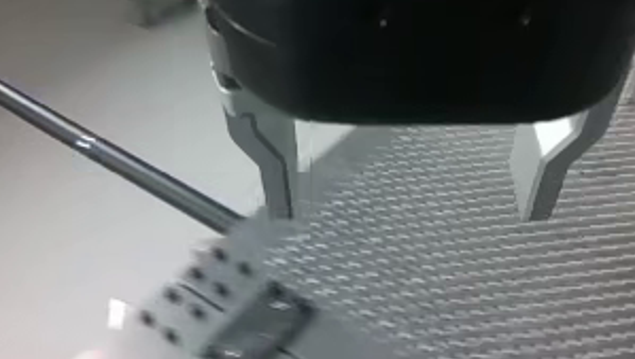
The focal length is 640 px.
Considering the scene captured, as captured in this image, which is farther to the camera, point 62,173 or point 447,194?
point 62,173

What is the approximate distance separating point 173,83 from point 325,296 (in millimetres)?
1652

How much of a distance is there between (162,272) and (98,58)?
3.315 feet

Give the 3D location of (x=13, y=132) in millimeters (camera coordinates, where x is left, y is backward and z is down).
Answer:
(884, -1955, -137)

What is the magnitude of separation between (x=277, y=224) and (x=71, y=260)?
1.068 metres

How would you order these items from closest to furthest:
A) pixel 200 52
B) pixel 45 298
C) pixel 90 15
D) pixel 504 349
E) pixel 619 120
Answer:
1. pixel 504 349
2. pixel 619 120
3. pixel 45 298
4. pixel 200 52
5. pixel 90 15

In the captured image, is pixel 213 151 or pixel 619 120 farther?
pixel 213 151

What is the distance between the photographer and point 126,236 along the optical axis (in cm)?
162.7

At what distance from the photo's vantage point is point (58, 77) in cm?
215.1

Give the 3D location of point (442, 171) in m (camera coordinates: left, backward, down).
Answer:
(-0.142, -0.721, -0.010)

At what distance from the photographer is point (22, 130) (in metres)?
1.965

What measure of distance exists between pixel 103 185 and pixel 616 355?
1490 millimetres

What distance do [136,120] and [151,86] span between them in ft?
0.605

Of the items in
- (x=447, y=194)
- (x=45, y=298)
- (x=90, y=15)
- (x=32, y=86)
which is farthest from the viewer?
(x=90, y=15)

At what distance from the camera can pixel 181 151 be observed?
186.4 cm

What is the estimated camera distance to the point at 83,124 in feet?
6.449

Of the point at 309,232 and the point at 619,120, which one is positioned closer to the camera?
the point at 309,232

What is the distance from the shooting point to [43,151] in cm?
188.7

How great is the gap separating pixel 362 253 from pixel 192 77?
163.6cm

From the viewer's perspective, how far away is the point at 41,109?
849 millimetres

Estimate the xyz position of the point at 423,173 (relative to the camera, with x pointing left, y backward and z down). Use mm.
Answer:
(-119, -719, -7)

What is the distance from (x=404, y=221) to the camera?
661mm

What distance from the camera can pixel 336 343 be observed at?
551 millimetres
